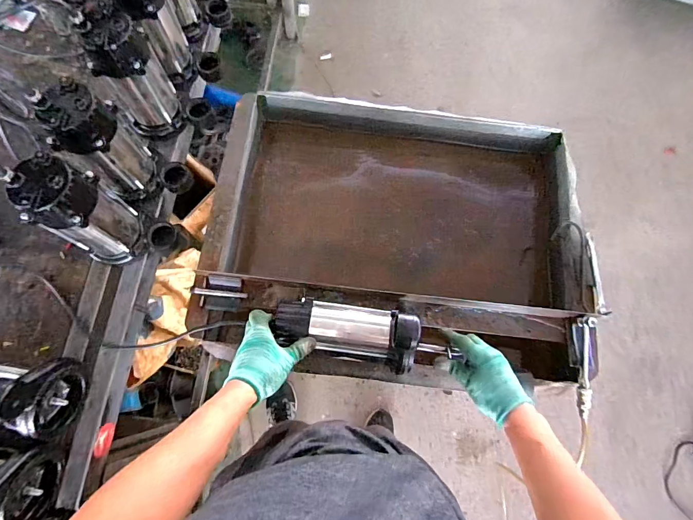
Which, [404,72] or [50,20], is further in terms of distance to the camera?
[404,72]

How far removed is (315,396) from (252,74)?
4.990 ft

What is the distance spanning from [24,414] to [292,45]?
178.9cm

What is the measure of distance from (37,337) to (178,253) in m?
0.709

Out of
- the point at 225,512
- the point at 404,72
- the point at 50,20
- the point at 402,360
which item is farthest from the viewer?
the point at 404,72

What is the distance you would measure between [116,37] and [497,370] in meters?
0.777

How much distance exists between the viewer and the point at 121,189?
732 mm

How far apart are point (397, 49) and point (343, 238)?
1.313 meters

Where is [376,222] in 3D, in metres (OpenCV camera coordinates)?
(0.072, -0.091, 0.943)

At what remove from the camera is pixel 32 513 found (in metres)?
0.578

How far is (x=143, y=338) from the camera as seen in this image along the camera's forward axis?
3.770 feet

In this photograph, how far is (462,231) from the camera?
92.6 centimetres

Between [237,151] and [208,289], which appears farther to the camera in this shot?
[237,151]

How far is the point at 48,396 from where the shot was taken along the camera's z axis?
1.904ft

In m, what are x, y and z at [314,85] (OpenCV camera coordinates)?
(-0.147, -0.802, 1.764)

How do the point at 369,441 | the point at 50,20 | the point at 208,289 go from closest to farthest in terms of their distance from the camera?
the point at 369,441, the point at 208,289, the point at 50,20

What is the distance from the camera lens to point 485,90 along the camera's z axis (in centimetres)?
177.2

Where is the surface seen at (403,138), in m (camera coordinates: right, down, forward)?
(0.131, -0.280, 0.889)

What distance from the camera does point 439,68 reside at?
1717 mm

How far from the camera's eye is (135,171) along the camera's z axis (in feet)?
2.290

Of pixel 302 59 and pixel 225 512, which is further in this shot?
pixel 302 59

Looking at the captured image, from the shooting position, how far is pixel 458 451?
136.0 centimetres

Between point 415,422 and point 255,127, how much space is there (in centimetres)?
112.5
